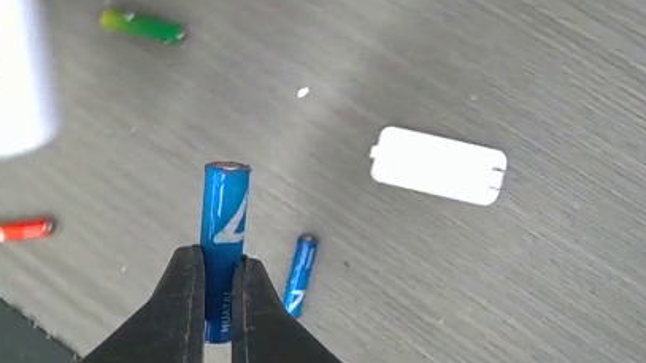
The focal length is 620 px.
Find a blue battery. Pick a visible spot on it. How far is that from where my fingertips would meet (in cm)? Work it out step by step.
Where the fingertips would meet: pixel (220, 263), depth ~ 14.9 cm
Blue battery: pixel (227, 179), depth ~ 13.7 cm
Ahead = object depth - fingertip depth = 13.7 - 14.9 = -1.2 cm
Right of the fingertips ~ 0.2 cm
Down from the fingertips ~ -2.0 cm
Total distance = sqrt(ahead**2 + right**2 + down**2) = sqrt((-1.2)**2 + 0.2**2 + (-2.0)**2) = 2.3 cm
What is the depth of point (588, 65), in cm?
28.4
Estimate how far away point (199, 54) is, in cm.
31.9
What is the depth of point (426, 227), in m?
0.31
